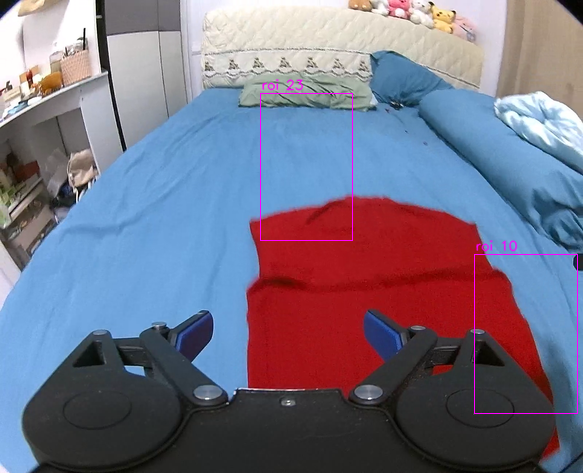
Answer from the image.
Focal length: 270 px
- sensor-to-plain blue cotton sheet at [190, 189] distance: 560 millimeters
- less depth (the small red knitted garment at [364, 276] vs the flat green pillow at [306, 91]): the small red knitted garment
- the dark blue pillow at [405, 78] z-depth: 1160 millimeters
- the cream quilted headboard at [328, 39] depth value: 1177 millimeters
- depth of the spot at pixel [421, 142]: 858 millimeters
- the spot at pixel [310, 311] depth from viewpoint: 347 millimeters
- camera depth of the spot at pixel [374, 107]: 1158 millimeters
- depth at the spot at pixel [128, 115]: 922 millimeters
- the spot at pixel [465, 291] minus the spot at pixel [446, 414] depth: 321 millimeters
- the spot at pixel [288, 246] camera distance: 432 millimeters
